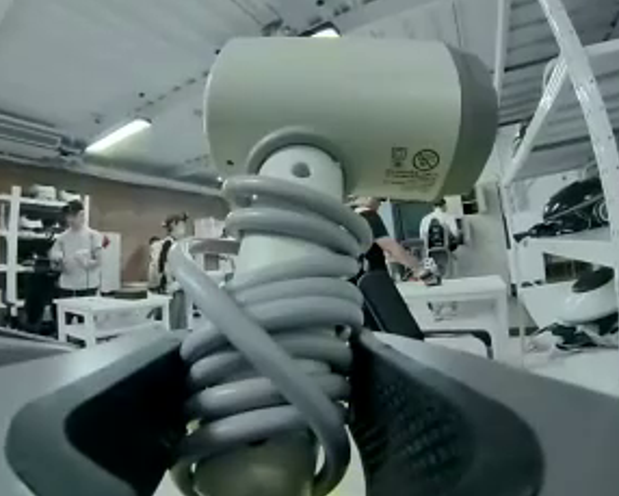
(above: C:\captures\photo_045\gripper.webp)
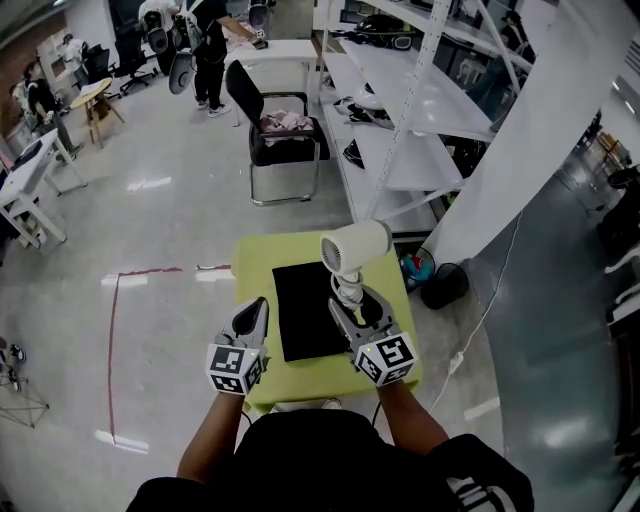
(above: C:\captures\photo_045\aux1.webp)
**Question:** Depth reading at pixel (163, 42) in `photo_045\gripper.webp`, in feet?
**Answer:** ~7.2 ft

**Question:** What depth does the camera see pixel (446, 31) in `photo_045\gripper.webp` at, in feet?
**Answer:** ~8.1 ft

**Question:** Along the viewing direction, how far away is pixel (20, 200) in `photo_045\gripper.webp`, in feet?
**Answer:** ~10.6 ft

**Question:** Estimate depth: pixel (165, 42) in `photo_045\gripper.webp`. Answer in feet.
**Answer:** ~7.2 ft

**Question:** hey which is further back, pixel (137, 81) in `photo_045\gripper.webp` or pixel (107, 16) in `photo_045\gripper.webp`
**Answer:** Pixel (137, 81) in `photo_045\gripper.webp`

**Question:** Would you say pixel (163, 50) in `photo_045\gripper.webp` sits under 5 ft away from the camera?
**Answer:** No

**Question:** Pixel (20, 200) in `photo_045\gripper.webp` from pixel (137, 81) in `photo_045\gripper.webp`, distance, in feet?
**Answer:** ~7.5 ft

